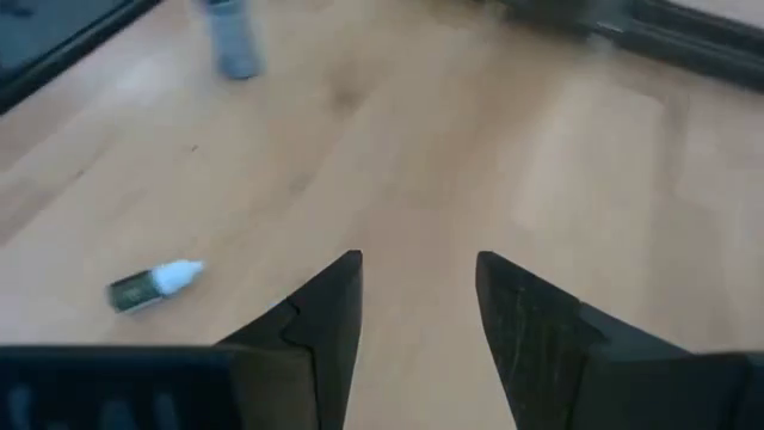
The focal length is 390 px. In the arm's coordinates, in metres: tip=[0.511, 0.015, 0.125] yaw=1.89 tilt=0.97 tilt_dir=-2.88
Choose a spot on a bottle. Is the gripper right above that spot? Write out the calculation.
Bottle: at (147, 287)
Going straight down, the gripper lands at: (379, 377)
Error right in the picture ≈ -0.129 m
Error up in the picture ≈ 0.040 m
Picture right, in the arm's axes = (cos(yaw), sin(yaw)) = (cos(1.89), sin(1.89)) = (-0.314, 0.949)
Picture up, in the arm's axes = (-sin(yaw), cos(yaw)) = (-0.949, -0.314)
Move = error right · picture right + error up · picture up = -0.129 · (-0.314, 0.949) + 0.040 · (-0.949, -0.314) = (0.003, -0.135) m
Target = tip + move = (0.511, 0.015) + (0.003, -0.135) = (0.514, -0.120) m
Distance to move = √(0.003² + (-0.135)²) = 0.135 m
Lined up (within 0.02 m)? 0.135 ≥ 0.02, so no
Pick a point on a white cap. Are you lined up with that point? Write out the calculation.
White cap: at (176, 274)
Going straight down, the gripper lands at: (379, 377)
Error right in the picture ≈ -0.116 m
Error up in the picture ≈ 0.049 m
Picture right, in the arm's axes = (cos(yaw), sin(yaw)) = (cos(1.89), sin(1.89)) = (-0.314, 0.949)
Picture up, in the arm's axes = (-sin(yaw), cos(yaw)) = (-0.949, -0.314)
Move = error right · picture right + error up · picture up = -0.116 · (-0.314, 0.949) + 0.049 · (-0.949, -0.314) = (-0.010, -0.125) m
Target = tip + move = (0.511, 0.015) + (-0.010, -0.125) = (0.501, -0.110) m
Distance to move = √((-0.010)² + (-0.125)²) = 0.125 m
Lined up (within 0.02 m)? 0.125 ≥ 0.02, so no
